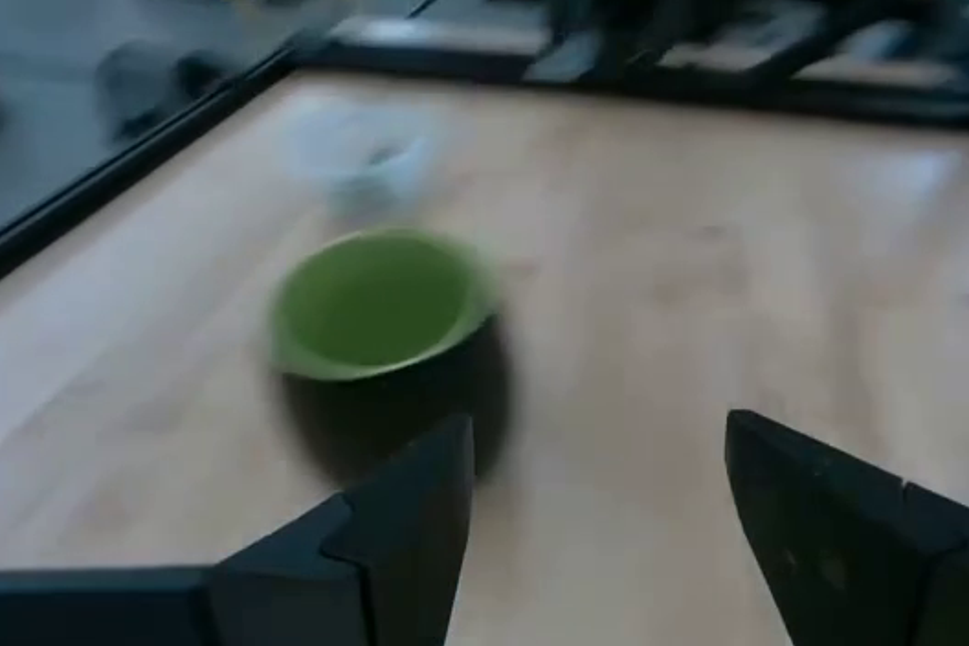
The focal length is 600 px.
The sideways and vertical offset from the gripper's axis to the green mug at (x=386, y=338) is 8.1 cm to the left and 4.2 cm down.
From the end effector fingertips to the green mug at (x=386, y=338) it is 18.0 cm.
